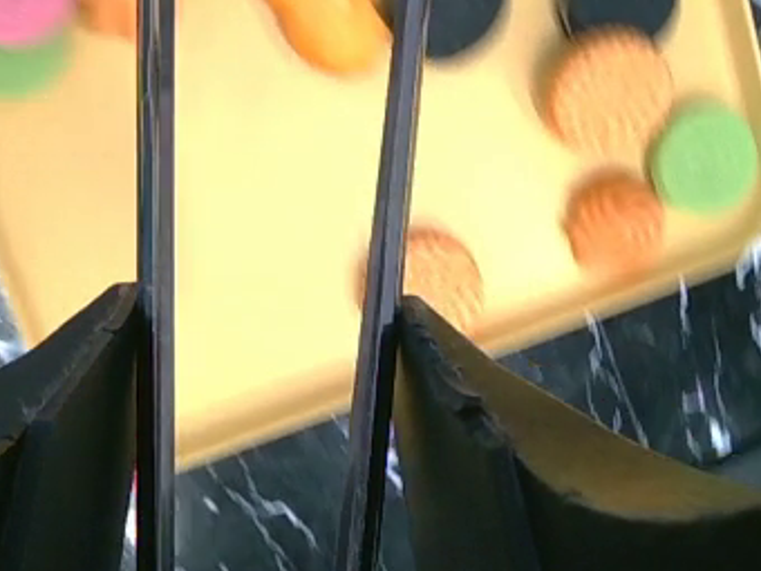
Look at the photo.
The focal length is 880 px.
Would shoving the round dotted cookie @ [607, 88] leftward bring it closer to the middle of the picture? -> yes
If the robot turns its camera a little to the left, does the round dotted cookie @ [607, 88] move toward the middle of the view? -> no
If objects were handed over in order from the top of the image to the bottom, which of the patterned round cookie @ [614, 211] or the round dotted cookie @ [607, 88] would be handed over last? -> the patterned round cookie
